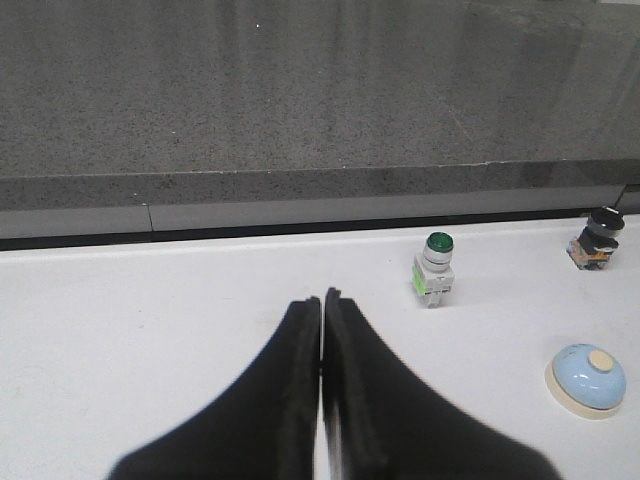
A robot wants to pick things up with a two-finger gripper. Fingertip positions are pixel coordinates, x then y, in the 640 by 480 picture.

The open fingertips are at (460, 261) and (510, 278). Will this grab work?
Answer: No

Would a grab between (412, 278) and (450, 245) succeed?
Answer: Yes

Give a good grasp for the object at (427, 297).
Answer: [[410, 255], [459, 269]]

